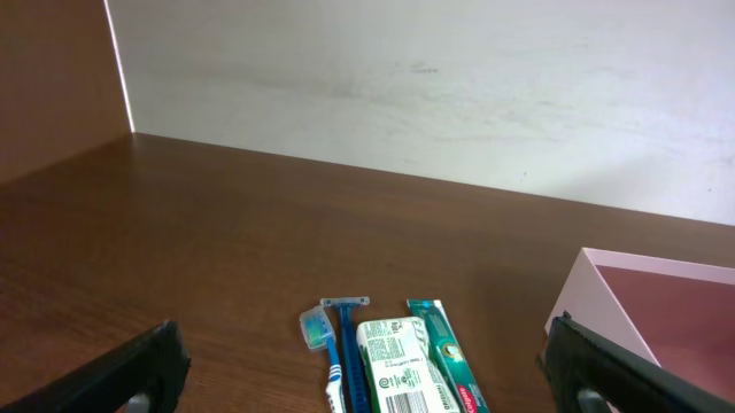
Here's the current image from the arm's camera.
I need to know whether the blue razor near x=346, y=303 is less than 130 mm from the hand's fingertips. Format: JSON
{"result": false}

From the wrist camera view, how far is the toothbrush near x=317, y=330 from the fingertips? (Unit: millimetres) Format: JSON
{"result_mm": 231}

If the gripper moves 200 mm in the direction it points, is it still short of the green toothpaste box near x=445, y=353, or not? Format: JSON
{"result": false}

